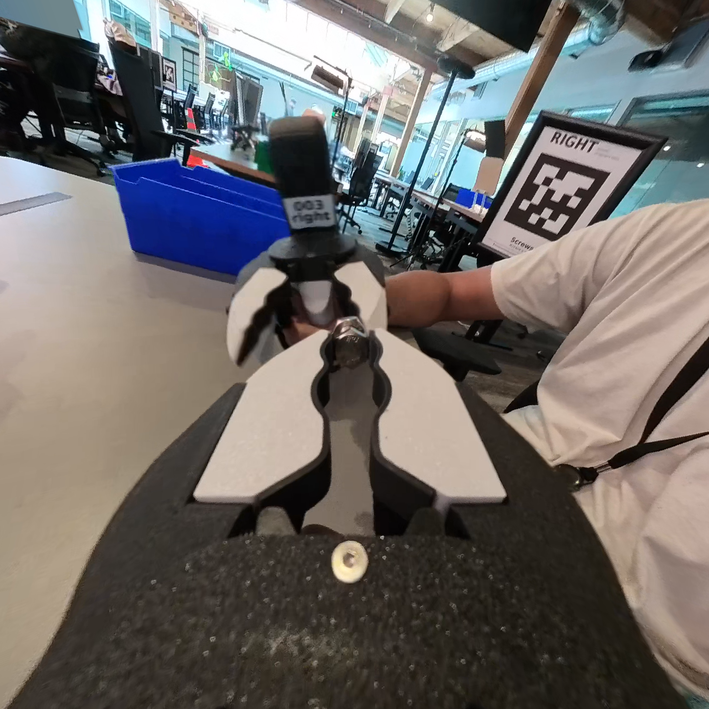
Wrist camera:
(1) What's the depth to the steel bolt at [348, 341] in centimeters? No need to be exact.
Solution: About 13 cm from the camera.
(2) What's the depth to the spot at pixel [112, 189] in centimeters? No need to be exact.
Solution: About 60 cm from the camera.
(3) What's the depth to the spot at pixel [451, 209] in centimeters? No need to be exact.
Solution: About 276 cm from the camera.
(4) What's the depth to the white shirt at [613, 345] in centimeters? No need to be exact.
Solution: About 36 cm from the camera.
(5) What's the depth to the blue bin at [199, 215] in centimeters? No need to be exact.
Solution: About 39 cm from the camera.
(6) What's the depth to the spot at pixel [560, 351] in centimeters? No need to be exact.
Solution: About 43 cm from the camera.
